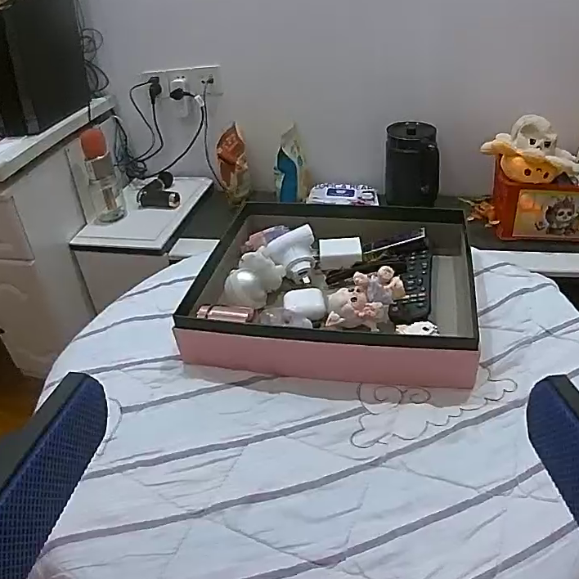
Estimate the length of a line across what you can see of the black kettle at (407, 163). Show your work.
Real span ≈ 14.2 cm
Edges: (385, 163), (439, 163)
Apparent span = 439 − 385 = 54 px
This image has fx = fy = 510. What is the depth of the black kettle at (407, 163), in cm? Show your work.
Depth = focal length × real span ÷ apparent span = 510 × 14.2 ÷ 54 = 134.1 cm
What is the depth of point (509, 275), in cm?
56.7
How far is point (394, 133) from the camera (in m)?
1.280
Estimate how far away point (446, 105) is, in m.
1.311
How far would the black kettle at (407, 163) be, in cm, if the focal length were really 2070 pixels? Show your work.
Depth = focal length × real span ÷ apparent span = 2070 × 14.2 ÷ 54 = 544.3 cm
